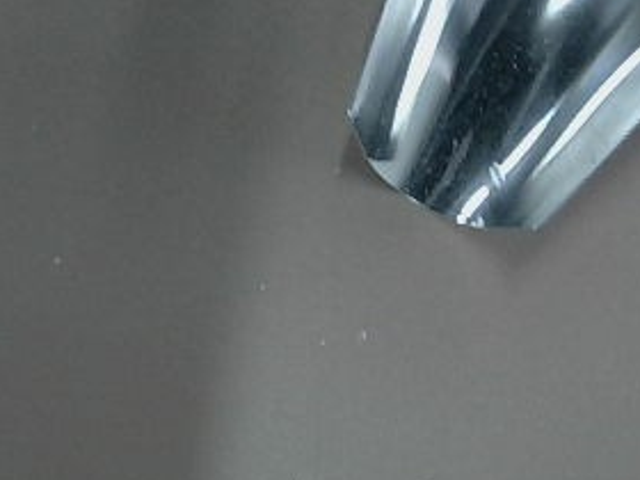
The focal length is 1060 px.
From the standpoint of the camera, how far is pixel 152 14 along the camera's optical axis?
34.4cm

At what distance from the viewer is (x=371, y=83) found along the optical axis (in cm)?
32.7

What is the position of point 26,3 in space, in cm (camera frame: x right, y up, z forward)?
(-9.5, 7.7, 34.5)

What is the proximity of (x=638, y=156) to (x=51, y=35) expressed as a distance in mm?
196

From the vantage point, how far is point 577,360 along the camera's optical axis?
346 millimetres

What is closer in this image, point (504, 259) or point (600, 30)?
point (600, 30)

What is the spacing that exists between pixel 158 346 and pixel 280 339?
0.130ft

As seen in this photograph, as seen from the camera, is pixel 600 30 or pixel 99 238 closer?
pixel 600 30

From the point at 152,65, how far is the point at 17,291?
0.282 ft

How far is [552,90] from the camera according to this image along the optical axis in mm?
322

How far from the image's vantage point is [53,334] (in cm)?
35.1

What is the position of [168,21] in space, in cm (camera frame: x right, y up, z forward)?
(-4.9, 7.1, 34.4)

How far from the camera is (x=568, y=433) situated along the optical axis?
0.348m

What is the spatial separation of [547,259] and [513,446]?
6.3 centimetres

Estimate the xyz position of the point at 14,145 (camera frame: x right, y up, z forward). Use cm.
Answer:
(-9.9, 3.1, 34.8)

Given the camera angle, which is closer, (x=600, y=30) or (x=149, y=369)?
(x=600, y=30)

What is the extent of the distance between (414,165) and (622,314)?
0.279 feet

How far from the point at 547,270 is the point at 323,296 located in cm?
7.4

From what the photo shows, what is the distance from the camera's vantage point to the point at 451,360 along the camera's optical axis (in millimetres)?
348

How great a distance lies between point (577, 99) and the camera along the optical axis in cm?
32.3

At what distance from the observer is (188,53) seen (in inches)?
13.55
